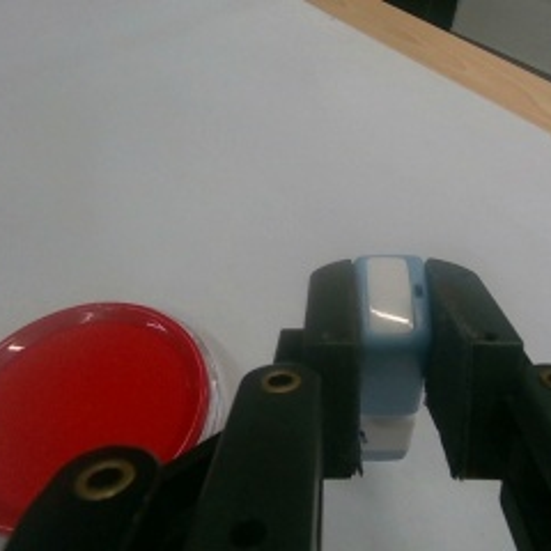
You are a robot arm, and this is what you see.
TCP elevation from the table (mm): 71
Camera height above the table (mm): 159
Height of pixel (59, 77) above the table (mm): 0
